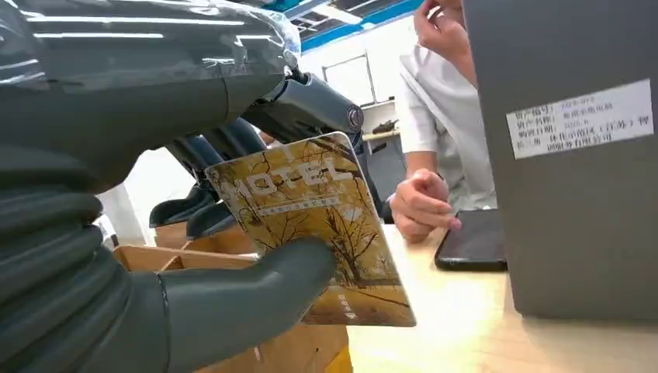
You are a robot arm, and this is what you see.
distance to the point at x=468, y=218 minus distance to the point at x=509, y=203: 0.246 m
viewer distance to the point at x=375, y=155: 2.704 m
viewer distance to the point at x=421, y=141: 0.640 m
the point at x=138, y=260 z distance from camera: 0.269 m
